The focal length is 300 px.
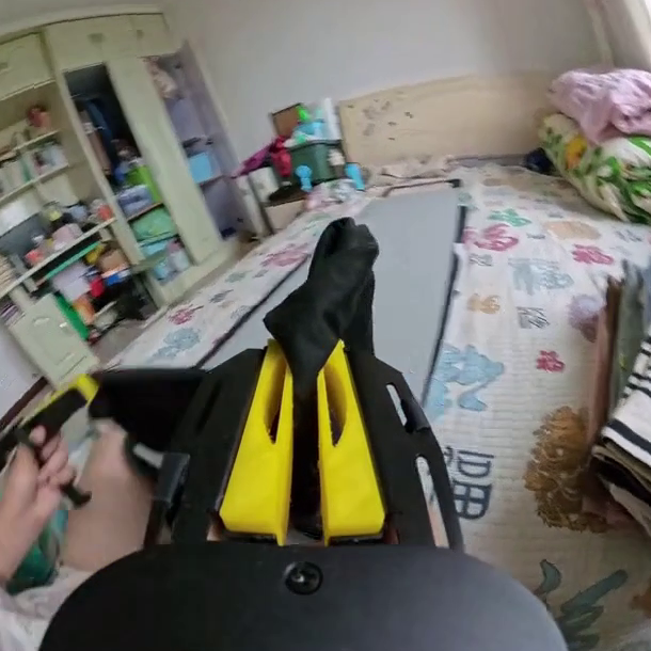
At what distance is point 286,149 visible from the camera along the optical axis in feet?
8.497

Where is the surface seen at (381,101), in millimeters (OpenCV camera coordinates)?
(538, -2037, 2319)

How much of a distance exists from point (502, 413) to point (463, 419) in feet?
0.223

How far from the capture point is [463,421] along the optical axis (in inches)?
17.87

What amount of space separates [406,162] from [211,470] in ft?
8.842

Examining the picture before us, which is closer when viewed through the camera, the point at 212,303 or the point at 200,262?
the point at 212,303

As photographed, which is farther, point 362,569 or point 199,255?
point 199,255

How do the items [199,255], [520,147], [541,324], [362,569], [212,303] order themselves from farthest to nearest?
[199,255] → [520,147] → [212,303] → [541,324] → [362,569]

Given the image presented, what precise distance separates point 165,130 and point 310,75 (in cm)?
169.3

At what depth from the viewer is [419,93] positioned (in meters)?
2.128

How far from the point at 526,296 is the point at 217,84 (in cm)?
393.4

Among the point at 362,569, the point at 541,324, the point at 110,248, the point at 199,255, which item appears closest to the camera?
the point at 362,569

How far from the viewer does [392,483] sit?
6.4 cm

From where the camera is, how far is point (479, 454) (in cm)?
39.8

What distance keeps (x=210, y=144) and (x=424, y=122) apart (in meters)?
2.613

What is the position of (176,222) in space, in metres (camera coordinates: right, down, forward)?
(-1.651, -1.183, 3.032)

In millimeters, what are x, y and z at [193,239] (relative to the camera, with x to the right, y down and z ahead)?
(-1532, -1031, 3260)

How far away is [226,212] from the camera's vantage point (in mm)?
3856

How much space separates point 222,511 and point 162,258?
9.254 ft

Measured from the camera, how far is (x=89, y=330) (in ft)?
8.459

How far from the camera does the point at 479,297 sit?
70.8cm

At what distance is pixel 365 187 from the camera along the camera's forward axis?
7.532 ft

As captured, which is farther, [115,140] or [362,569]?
[115,140]
